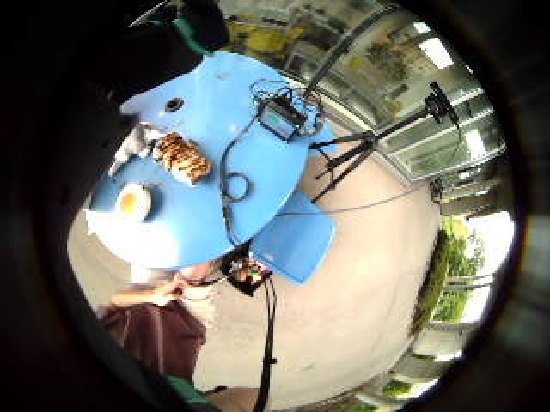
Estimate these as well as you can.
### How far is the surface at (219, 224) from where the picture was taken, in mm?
approx. 301 mm

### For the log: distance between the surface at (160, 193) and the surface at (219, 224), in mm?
approx. 185 mm

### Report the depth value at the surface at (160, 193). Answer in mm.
approx. 264 mm

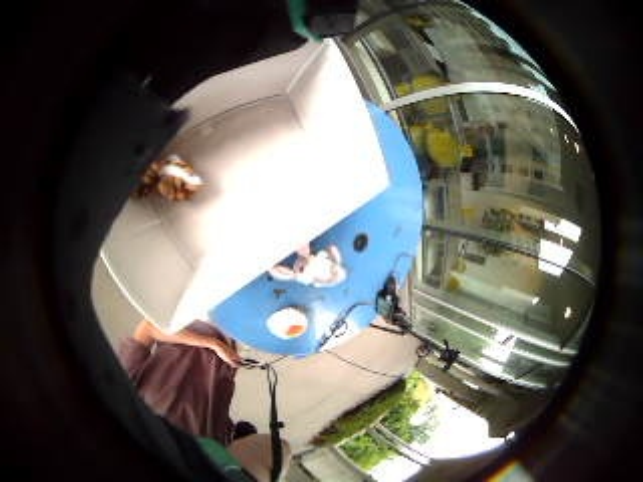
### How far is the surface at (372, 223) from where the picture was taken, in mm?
approx. 545 mm

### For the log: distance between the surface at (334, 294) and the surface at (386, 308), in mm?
approx. 291 mm

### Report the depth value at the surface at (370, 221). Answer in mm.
approx. 538 mm

